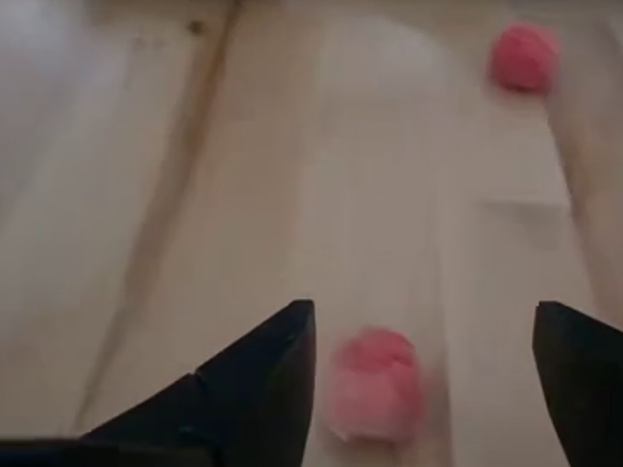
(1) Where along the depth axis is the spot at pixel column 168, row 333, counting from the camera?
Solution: 6.6 inches
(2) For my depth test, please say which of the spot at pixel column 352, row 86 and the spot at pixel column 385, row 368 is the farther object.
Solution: The spot at pixel column 352, row 86
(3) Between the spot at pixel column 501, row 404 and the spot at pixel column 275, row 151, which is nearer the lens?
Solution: The spot at pixel column 501, row 404
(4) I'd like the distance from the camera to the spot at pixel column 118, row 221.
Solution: 7.8 inches
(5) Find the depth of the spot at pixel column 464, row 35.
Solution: 10.6 inches
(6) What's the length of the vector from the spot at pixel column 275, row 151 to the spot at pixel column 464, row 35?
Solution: 4.8 inches
